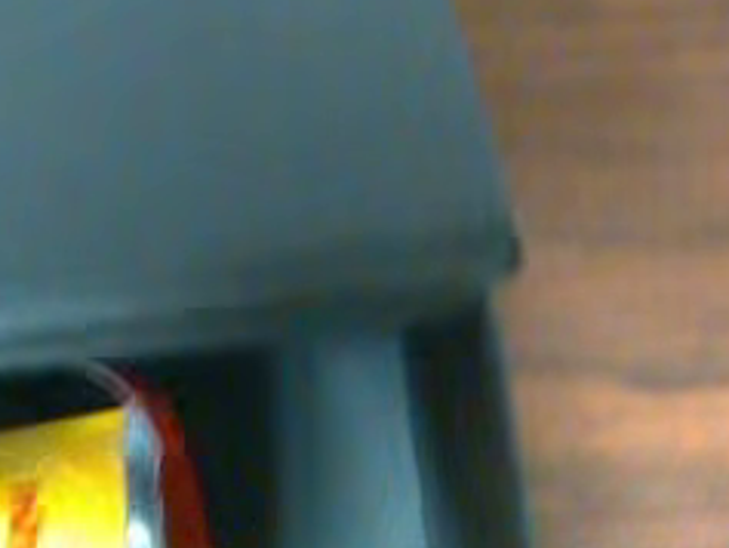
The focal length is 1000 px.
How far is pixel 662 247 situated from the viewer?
7.69 inches

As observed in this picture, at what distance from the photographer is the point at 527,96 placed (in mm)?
195

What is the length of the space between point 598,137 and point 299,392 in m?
0.073

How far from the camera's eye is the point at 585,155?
19.5 cm

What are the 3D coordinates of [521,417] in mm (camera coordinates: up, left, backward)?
(-26, -27, -190)

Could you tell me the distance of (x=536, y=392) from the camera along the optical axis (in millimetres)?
191

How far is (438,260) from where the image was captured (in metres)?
0.112

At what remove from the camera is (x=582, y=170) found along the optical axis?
0.195 meters

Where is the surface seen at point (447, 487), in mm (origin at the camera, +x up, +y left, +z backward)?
(-38, -14, -184)

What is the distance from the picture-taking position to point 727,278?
196mm

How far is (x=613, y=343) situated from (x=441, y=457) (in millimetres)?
38

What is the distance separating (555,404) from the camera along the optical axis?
0.627ft

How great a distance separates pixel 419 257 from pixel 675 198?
0.326 feet

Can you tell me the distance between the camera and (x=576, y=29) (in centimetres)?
19.7

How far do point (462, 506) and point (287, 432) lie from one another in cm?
3.4

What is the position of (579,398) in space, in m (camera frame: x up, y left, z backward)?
(-0.023, -0.038, -0.191)

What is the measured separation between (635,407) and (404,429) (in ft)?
0.139
